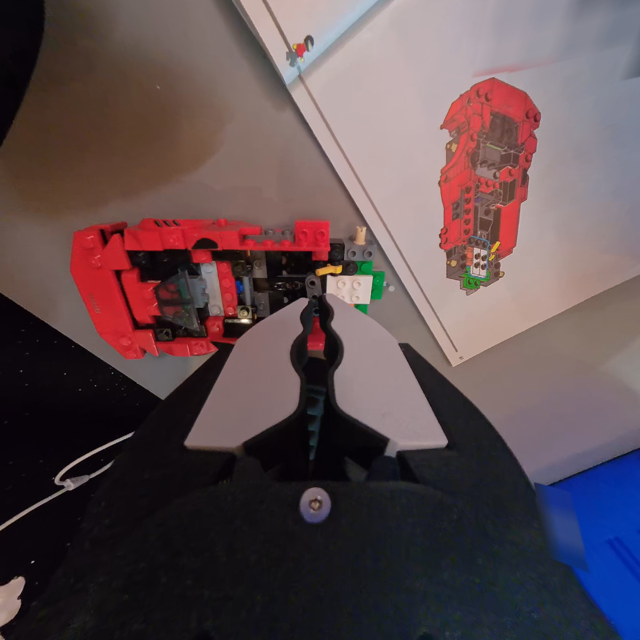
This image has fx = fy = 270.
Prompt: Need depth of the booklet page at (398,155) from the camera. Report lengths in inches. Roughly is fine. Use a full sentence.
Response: Seen from the camera, the booklet page at (398,155) lies at a depth of 5 in.

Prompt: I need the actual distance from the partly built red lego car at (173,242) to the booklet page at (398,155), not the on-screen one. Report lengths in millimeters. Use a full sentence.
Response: A string stretched from the partly built red lego car at (173,242) to the booklet page at (398,155) would measure 109 mm.

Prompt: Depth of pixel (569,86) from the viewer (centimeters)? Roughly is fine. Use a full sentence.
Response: The z-distance from the camera to pixel (569,86) is 12 cm.

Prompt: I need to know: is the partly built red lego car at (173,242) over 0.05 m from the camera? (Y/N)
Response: Y

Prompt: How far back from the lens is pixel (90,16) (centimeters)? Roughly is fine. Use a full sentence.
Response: Along the camera's viewing axis, pixel (90,16) is 10 cm out.

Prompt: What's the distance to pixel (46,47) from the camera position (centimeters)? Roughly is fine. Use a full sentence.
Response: Pixel (46,47) lies at roughly 10 cm from the camera.

